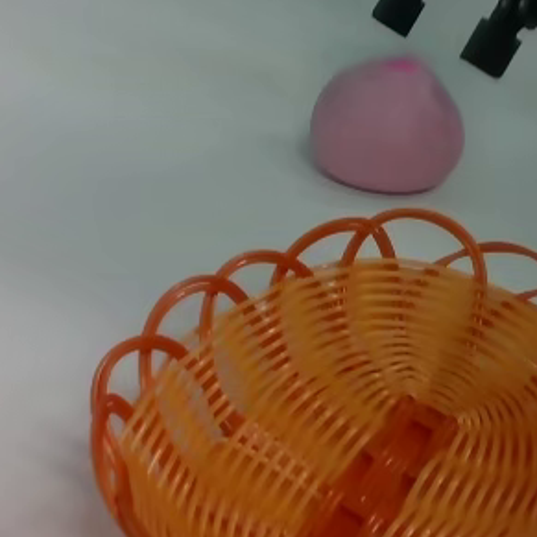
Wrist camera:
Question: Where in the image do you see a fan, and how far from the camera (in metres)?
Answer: Fan not visible

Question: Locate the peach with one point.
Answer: <388, 126>

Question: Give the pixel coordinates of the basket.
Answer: <279, 423>

